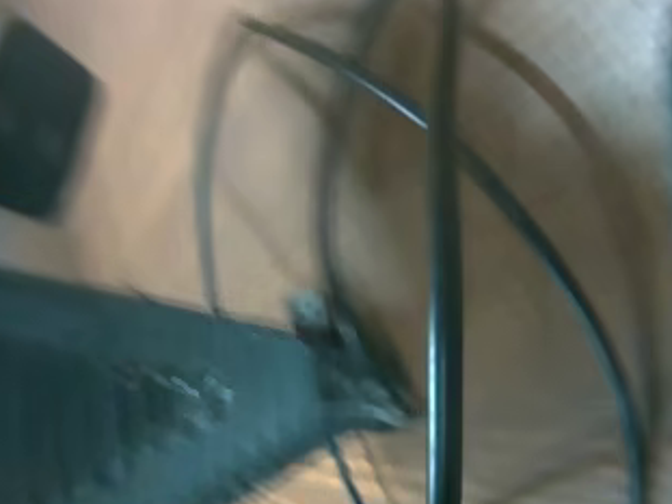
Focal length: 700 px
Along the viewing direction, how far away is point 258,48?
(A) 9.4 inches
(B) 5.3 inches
(A)

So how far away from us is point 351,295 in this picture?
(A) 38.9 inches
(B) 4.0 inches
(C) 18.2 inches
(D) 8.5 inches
(D)

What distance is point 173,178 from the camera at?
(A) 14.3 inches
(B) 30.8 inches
(A)

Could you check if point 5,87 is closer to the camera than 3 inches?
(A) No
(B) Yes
(A)

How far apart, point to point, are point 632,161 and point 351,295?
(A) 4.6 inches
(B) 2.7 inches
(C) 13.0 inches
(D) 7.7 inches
(A)

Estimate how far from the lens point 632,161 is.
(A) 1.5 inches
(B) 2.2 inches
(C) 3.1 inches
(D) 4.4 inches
(D)

